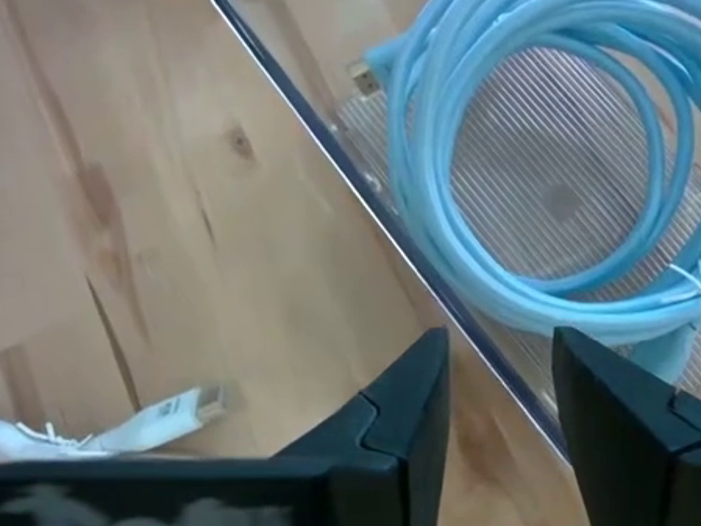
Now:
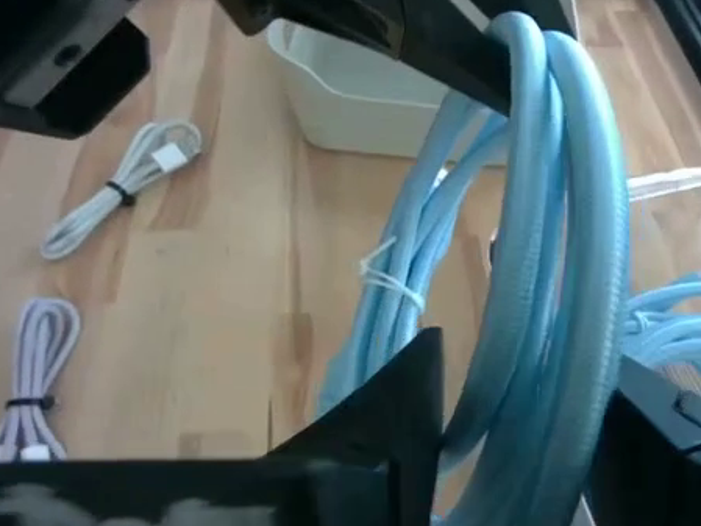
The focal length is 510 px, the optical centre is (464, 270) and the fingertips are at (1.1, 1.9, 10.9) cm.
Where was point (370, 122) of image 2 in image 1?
out of view
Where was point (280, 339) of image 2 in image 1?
[72, 202]
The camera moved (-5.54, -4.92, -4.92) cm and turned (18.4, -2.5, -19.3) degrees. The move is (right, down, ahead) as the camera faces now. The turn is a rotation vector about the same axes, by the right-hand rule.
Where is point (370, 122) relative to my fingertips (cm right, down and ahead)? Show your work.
In image 1: out of view, so can't triangulate
Estimated depth ≈ 33.4 cm
Right of the camera = (x − centre x) × depth / focal length = (370 − 464) × 33.4 / 510 = -6.2 cm
Down from the camera = (y − centre y) × depth / focal length = (122 − 270) × 33.4 / 510 = -9.7 cm
Offset = (right, down, depth) − fingertips = (-6.2, -9.7, 33.4) − (1.1, 1.9, 10.9) = (-7.3, -11.6, 22.5) cm
Between the fingers? no
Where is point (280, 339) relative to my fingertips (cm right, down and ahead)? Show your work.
In image 1: (72, 202)
Lens distortion: small
Without the rotation = (72, 202) rotated by (-18.4, 2.5, 19.3) degrees = (132, 248)
Parallax in x = 132 − 280 = -148 px
Pixels from centre = 132 − 464 = -332 px
Depth = (focal length × move right − pixels from centre × move ahead) / parallax = (510 × (-5.54) − (-332) × (-4.92)) / (-148) = (-2825.4 − 1633.44) / (-148) = -4458.84 / (-148) = 30.1 cm
Right of the camera = (x − centre x) × depth / focal length = (280 − 464) × 30.1 / 510 = -10.9 cm
Down from the camera = (y − centre y) × depth / focal length = (339 − 270) × 30.1 / 510 = 4.1 cm
Offset = (right, down, depth) − fingertips = (-10.9, 4.1, 30.1) − (1.1, 1.9, 10.9) = (-12.0, 2.2, 19.2) cm
Between the fingers? no
